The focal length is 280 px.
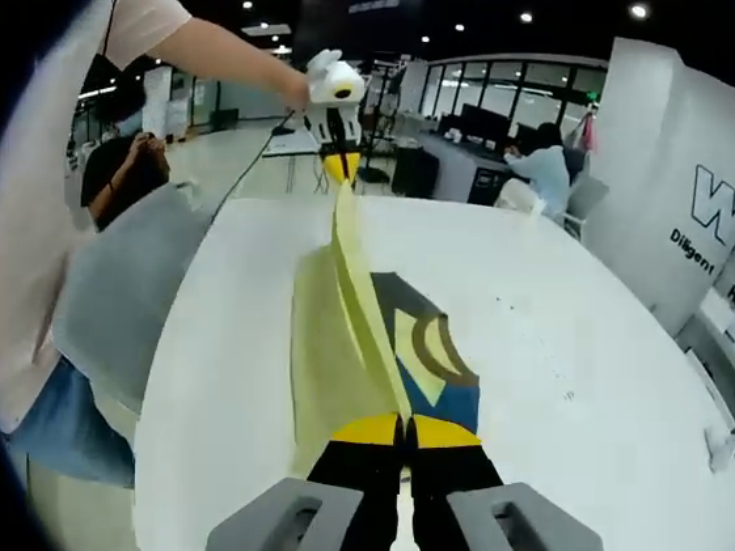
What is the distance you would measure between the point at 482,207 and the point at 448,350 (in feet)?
2.241

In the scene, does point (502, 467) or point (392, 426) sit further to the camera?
point (502, 467)

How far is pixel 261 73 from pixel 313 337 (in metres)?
0.419

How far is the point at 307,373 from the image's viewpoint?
31.5cm

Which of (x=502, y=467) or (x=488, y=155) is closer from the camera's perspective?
(x=502, y=467)

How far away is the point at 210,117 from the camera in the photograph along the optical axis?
213.78 inches

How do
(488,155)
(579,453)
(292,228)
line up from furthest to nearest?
(488,155), (292,228), (579,453)

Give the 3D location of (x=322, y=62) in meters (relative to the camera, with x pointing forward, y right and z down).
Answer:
(0.286, -0.069, -0.283)

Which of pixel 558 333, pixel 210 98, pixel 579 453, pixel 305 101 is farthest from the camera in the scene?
pixel 210 98

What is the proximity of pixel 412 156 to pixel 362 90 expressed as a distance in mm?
2602

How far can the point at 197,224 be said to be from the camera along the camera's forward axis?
549mm

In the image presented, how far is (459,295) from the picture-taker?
47.9cm

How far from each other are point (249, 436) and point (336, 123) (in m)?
0.423

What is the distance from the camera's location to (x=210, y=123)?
5.516 meters

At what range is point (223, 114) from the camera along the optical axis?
5486mm

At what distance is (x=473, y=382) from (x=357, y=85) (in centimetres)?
43.0

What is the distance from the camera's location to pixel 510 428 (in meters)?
0.273

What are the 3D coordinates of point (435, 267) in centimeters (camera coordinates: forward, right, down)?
(54.4, 13.6, -1.6)

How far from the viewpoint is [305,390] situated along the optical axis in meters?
0.297

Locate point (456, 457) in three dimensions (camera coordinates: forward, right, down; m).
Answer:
(0.069, 0.026, 0.057)

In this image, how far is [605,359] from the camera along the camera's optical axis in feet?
1.206

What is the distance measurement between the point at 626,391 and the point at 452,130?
8.854 feet

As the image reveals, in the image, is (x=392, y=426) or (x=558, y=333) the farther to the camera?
(x=558, y=333)
